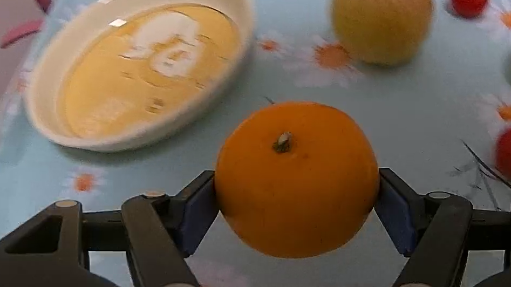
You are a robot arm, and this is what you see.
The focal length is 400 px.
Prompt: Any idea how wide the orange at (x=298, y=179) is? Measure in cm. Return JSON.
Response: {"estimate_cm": 5.4}

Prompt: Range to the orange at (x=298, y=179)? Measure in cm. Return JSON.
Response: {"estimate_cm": 11.9}

